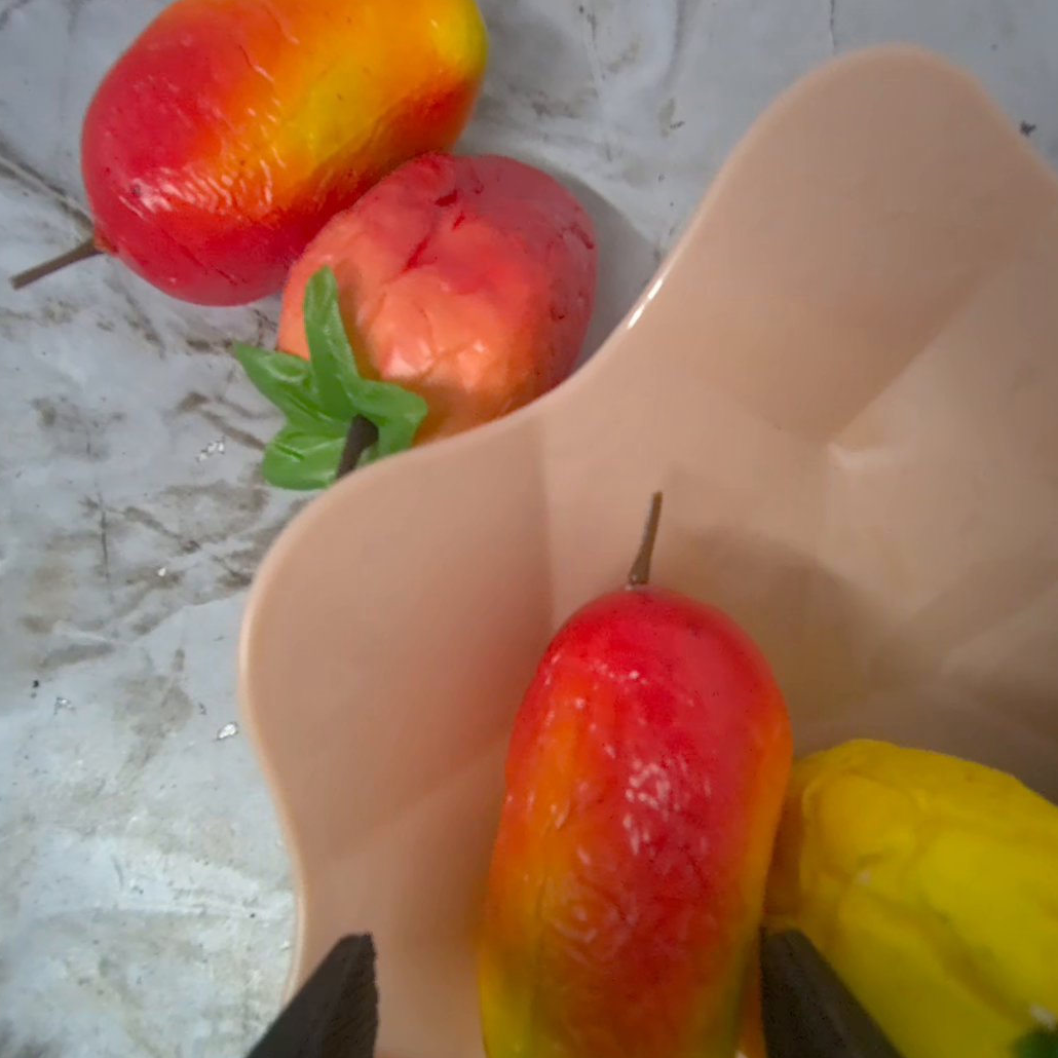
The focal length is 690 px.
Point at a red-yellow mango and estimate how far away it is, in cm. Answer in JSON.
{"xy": [632, 873], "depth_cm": 8.7}
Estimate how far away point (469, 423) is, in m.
0.11
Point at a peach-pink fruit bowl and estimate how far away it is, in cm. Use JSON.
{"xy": [936, 338], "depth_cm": 11.9}
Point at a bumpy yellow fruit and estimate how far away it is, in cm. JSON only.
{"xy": [988, 926], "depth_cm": 8.8}
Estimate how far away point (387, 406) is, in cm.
11.2
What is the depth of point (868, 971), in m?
0.09
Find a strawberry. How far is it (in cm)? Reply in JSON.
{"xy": [457, 286], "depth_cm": 11.2}
